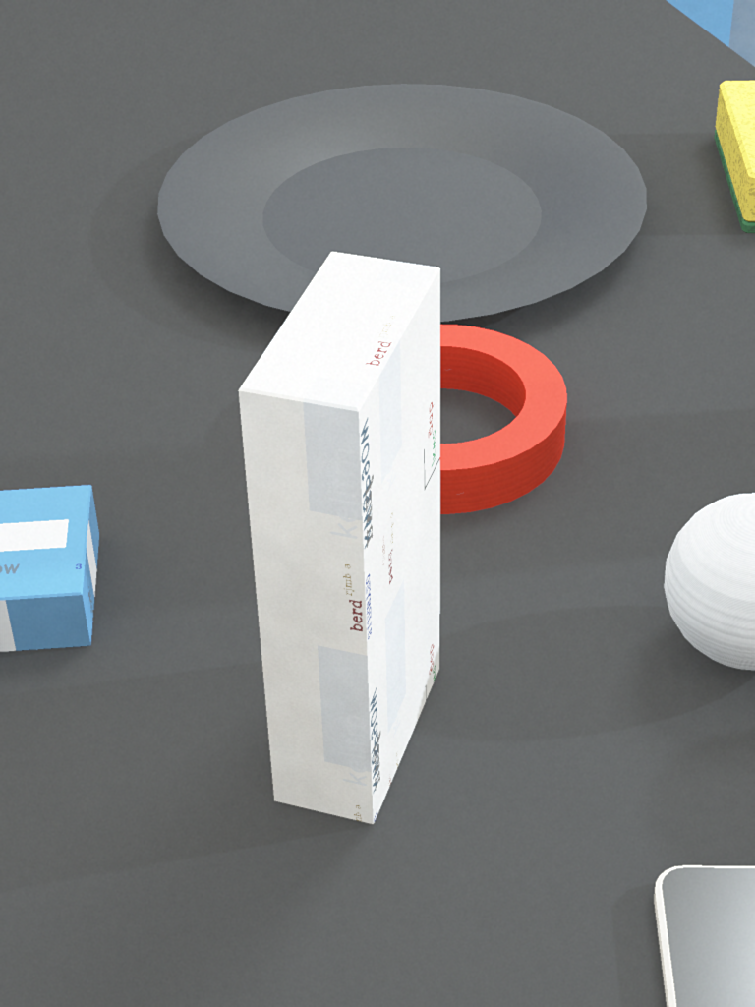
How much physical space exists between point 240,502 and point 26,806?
0.607 feet

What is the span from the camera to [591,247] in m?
0.893

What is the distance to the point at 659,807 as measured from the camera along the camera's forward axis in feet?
2.026

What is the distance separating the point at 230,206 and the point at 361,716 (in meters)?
0.437

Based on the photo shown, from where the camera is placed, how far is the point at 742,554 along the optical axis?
0.631 meters

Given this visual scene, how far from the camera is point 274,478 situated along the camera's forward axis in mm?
528

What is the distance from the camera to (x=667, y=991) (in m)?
0.551

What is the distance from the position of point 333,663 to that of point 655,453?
0.262 metres

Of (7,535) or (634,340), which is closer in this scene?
(7,535)

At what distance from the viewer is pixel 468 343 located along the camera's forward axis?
0.808 metres

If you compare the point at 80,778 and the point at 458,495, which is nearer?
the point at 80,778

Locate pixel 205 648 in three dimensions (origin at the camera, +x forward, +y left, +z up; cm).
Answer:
(68.7, 6.8, -5.7)

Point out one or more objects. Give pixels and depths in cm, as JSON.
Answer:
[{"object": "box", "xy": [347, 528], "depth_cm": 53.1}]

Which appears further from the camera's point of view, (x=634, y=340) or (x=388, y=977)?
(x=634, y=340)

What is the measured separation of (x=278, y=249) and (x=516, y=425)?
0.220 m

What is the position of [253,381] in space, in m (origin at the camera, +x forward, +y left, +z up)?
(0.513, 0.037, 0.036)

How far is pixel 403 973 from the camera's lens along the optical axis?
1.855 ft

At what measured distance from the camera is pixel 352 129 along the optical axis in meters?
1.011
